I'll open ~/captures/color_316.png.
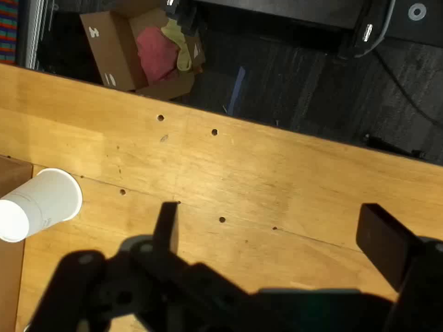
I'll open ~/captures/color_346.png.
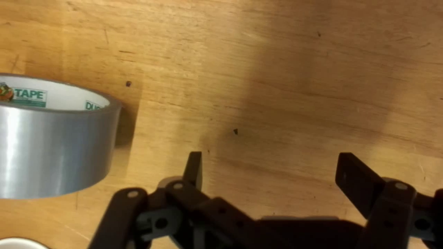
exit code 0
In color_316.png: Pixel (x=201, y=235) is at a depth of 0.52 m.
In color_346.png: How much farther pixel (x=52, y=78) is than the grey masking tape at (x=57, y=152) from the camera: 0.06 m.
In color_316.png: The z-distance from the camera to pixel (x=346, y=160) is 0.47 m.
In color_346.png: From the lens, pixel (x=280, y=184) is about 0.21 m away.
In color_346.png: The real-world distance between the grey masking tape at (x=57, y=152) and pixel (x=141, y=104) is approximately 0.08 m.
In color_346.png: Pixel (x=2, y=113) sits 0.12 m from the camera.
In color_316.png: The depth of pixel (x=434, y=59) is 1.29 m.
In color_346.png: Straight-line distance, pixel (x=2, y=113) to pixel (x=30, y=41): 0.10 m.
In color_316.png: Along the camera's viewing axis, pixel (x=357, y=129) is 1.38 m out.
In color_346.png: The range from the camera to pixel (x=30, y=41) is 0.20 m.
